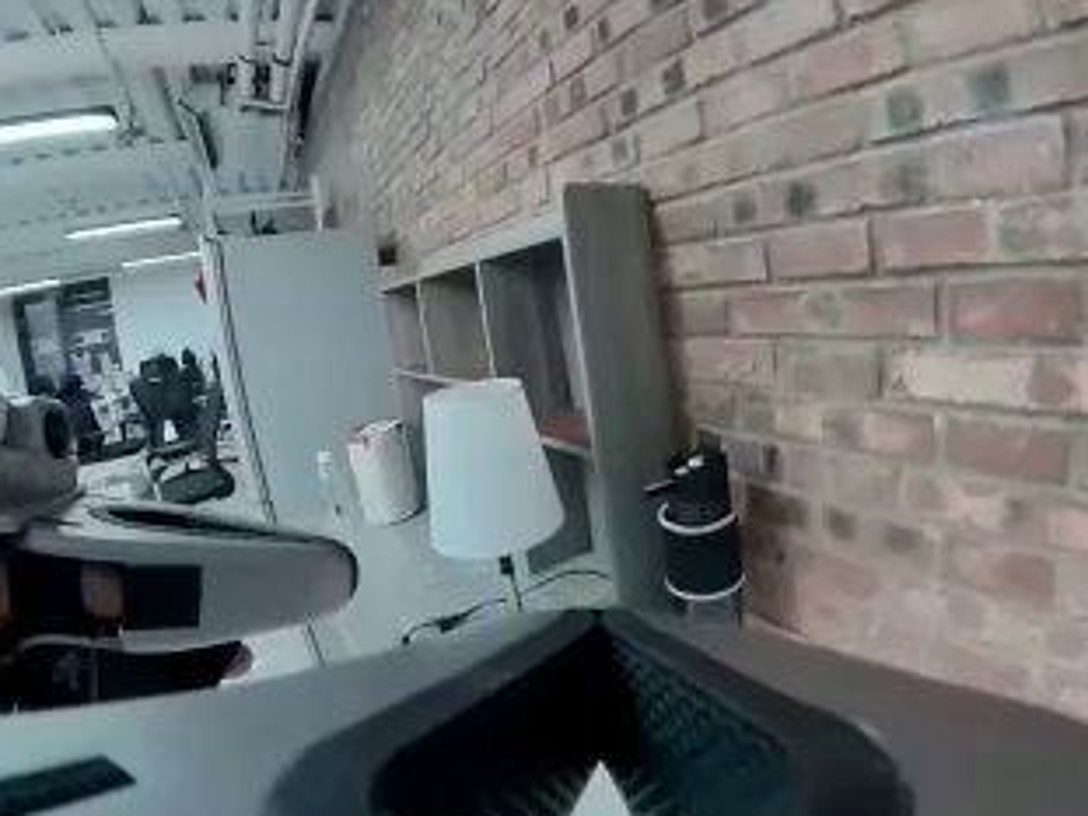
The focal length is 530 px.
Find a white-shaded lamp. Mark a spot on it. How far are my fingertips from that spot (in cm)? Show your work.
Where the fingertips would meet: at (563, 611), depth ≈ 10.7 cm
White-shaded lamp: at (495, 502), depth ≈ 54.6 cm
Forward = object depth - fingertip depth = 54.6 - 10.7 = 43.9 cm
Right of the fingertips ≈ -10.0 cm
Down from the fingertips ≈ 9.6 cm
Total distance = √(forward² + right² + down²) = √(43.9² + (-10.0)² + 9.6²) = 46.0 cm
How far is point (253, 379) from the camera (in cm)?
141.0
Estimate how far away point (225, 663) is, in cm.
15.0
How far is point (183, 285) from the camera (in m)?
4.110
